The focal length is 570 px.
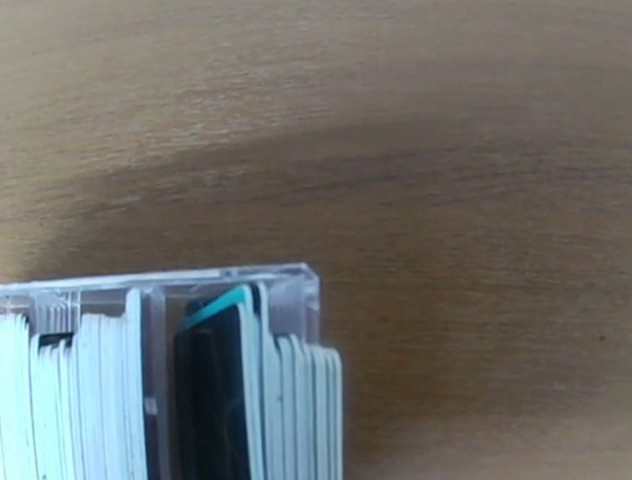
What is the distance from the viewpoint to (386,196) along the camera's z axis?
6.26 inches

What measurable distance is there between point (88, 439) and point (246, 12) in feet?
0.451

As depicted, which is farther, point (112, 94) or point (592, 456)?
point (112, 94)

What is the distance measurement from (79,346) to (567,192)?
0.134 meters

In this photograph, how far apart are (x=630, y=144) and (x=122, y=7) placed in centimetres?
17.7

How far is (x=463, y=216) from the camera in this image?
15.5cm

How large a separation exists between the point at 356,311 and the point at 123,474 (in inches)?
3.19

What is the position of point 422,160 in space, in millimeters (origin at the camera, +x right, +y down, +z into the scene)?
(30, -23, 159)

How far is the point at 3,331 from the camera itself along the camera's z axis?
0.110 meters

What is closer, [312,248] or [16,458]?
[16,458]

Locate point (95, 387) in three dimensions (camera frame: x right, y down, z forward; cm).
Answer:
(-4.2, 2.7, 9.8)

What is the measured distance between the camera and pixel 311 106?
0.544 feet

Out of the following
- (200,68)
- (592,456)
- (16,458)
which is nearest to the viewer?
(16,458)

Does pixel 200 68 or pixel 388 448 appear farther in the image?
pixel 200 68

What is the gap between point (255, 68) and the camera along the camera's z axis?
170mm

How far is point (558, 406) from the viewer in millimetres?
144

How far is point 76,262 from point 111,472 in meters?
0.091

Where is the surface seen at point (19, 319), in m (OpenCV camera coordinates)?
(-0.065, 0.015, 0.109)

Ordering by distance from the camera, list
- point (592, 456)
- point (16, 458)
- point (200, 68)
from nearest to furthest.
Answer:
point (16, 458) → point (592, 456) → point (200, 68)

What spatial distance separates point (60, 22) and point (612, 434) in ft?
0.775

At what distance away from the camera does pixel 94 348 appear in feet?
0.326

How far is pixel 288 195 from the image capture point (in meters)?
0.163

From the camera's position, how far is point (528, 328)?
149mm
